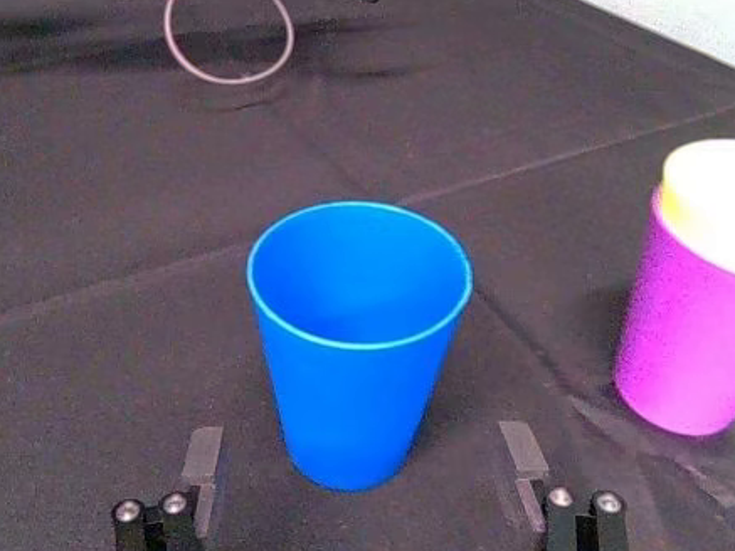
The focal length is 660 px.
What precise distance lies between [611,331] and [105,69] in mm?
385

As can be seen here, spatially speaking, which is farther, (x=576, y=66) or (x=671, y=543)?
(x=576, y=66)

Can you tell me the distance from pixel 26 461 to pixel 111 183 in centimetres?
17.6

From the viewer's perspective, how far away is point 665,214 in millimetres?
217

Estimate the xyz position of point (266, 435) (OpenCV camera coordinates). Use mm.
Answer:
(-37, 58, 240)

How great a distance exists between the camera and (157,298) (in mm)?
291

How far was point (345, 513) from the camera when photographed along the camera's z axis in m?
0.221

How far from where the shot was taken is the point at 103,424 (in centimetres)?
23.9

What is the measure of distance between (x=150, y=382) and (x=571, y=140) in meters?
0.298

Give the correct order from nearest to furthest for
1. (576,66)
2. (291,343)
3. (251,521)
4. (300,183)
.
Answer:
(291,343), (251,521), (300,183), (576,66)

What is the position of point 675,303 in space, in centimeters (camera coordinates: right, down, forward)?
(9.8, 0.9, 21.9)

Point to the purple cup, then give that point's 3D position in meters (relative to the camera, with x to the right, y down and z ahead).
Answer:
(705,340), at (0.107, 0.020, 0.218)

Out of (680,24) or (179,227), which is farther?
(680,24)

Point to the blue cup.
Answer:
(359, 336)

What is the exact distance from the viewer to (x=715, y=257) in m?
0.200

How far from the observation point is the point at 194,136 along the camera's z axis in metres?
0.399

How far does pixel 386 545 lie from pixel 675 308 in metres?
0.119

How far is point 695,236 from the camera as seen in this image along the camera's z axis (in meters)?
0.205

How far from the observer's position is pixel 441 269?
0.680 ft
